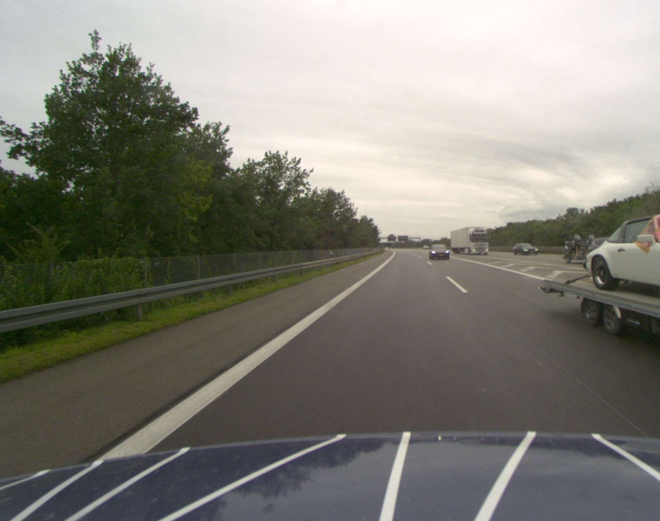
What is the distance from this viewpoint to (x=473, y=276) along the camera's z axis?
1725 centimetres

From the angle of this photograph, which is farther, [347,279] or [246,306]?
[347,279]

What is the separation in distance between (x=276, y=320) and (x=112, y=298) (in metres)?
3.84

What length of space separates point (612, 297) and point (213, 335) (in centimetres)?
760

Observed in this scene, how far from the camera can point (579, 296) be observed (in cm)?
598

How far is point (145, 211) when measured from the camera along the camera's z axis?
13.7 meters

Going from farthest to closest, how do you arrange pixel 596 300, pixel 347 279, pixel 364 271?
pixel 364 271 > pixel 347 279 > pixel 596 300

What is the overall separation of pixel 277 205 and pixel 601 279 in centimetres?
2551

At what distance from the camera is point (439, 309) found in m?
9.10

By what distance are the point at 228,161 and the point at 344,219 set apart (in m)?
36.0

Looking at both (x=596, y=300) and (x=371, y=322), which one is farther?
(x=371, y=322)

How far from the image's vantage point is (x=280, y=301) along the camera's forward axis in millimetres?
12768

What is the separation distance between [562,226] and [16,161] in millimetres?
59593

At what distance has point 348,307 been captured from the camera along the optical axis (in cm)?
1055

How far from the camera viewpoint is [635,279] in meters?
5.08

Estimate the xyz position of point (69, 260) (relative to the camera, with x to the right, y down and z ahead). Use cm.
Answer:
(-705, -4, 1223)

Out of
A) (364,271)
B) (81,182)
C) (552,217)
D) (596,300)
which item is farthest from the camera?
(552,217)

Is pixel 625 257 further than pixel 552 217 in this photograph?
No

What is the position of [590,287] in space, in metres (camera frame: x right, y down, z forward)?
(5.84, 0.62, 7.29)

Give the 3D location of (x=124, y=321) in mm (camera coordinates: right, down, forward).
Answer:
(-5039, 1531, 10879)

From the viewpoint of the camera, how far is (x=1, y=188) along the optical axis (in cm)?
1208

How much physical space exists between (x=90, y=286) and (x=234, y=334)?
4.27m

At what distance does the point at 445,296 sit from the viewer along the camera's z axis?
1132 centimetres
